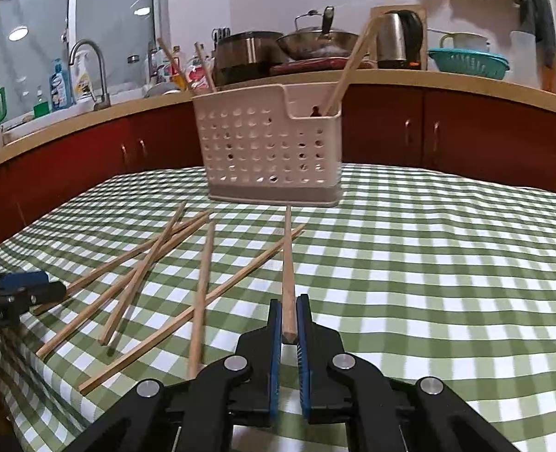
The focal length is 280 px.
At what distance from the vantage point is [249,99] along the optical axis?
0.302m

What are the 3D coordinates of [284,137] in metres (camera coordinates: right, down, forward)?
(0.007, -0.101, 0.311)

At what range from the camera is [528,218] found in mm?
263

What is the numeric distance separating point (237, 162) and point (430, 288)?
266 millimetres

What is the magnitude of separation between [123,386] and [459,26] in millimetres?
1359

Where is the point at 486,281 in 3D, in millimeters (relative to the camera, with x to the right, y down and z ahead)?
(169, 43, 180)

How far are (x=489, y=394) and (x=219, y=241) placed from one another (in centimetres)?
26.3

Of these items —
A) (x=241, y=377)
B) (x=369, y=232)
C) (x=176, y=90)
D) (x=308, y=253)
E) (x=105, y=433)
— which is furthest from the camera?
(x=176, y=90)

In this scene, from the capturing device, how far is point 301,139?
30.8 centimetres

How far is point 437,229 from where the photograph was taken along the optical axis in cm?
25.9

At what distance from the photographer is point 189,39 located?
1.336 metres

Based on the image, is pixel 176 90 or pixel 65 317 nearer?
pixel 65 317

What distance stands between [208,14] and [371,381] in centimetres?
193.0

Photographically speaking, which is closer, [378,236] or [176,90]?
[378,236]

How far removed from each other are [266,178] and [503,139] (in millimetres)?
536

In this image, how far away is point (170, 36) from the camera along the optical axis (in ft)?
4.100

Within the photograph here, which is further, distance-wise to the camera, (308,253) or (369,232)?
(369,232)

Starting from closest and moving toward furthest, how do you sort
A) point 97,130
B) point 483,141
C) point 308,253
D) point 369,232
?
point 308,253
point 369,232
point 483,141
point 97,130

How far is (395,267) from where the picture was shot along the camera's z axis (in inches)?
8.53

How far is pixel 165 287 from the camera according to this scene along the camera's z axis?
0.219 meters

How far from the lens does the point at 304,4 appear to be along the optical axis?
1.135 metres

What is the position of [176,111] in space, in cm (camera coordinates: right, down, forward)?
(-34.7, -39.2, 87.1)

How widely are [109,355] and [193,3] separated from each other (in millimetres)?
1854
